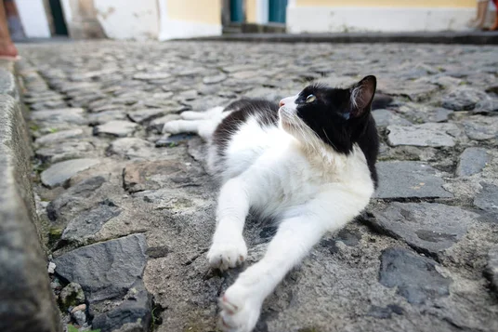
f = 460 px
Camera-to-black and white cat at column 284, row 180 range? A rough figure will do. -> ~60 cm
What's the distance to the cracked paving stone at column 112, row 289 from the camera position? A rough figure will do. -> ~47 cm
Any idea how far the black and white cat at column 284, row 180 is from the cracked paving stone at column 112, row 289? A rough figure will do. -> ~25 cm
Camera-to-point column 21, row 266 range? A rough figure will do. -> ~31 cm
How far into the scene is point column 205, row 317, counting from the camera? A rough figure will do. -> ~44 cm
